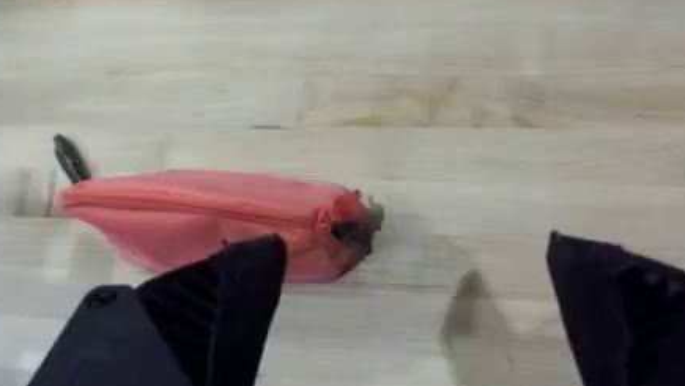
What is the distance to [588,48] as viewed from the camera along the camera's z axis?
1.466 ft

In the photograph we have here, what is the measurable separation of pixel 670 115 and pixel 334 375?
330 mm

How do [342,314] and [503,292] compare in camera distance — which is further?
[342,314]

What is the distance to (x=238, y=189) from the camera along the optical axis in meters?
0.427

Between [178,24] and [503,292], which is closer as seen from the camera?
[503,292]

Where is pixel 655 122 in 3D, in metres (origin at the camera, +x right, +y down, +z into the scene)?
(0.240, -0.055, 0.418)

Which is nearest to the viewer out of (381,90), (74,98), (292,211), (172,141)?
(292,211)

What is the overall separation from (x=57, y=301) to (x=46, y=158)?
5.52 inches

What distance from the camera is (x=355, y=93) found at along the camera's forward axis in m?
0.504

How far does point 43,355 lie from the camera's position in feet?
1.792

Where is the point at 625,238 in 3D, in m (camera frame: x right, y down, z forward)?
(0.211, 0.034, 0.407)

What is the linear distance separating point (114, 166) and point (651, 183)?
0.469 m

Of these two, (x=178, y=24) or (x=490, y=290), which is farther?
(x=178, y=24)

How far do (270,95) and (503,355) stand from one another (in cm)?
30.0

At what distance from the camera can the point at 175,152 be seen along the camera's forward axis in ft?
1.801

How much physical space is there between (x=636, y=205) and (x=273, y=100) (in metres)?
0.319

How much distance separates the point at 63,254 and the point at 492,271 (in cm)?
39.1

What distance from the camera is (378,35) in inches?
20.05

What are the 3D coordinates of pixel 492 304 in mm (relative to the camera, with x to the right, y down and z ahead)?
(114, 86, 428)

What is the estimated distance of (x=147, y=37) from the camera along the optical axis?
58.8cm

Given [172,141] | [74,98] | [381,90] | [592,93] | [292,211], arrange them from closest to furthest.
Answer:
[292,211] → [592,93] → [381,90] → [172,141] → [74,98]

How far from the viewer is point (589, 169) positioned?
1.398 feet

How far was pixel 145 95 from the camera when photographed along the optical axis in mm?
573
